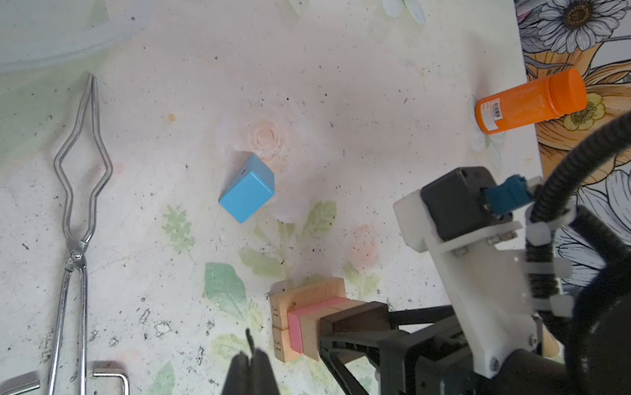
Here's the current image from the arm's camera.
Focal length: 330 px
In this picture, how far from the camera is the spot at (363,153)?
15.0 inches
Which one is less deep in the scene, the spot at (333,373) or the spot at (268,213)?
the spot at (333,373)
Which is at less depth: the spot at (571,43) or the spot at (113,19)?
the spot at (113,19)
camera to the spot at (110,67) longer than camera to the spot at (428,84)? Answer yes or no.
no
The spot at (113,19) to the spot at (363,153), how far?
10.6 inches
Please compute the straight-line distance between the spot at (428,84) and the spot at (333,373).
14.8 inches
